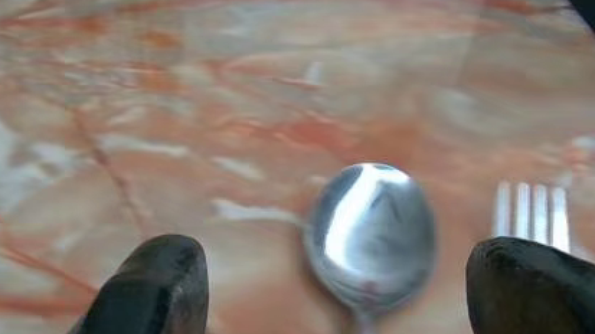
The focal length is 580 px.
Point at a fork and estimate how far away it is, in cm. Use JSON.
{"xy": [530, 215], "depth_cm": 20.1}
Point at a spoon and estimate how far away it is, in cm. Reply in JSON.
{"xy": [369, 248], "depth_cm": 16.8}
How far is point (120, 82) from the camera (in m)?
0.271
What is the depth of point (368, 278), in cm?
16.3
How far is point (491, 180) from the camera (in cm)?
21.8
